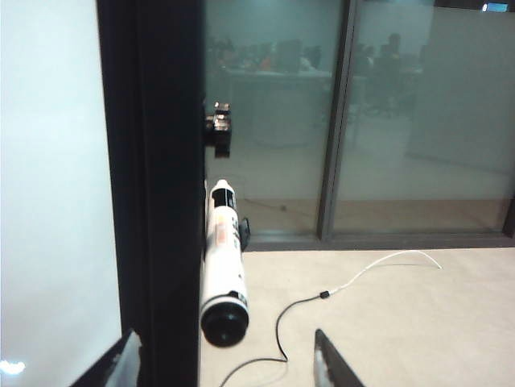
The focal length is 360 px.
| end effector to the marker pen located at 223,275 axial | 3.1 centimetres |
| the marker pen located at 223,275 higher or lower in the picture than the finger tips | higher |
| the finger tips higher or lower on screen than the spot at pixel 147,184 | lower |
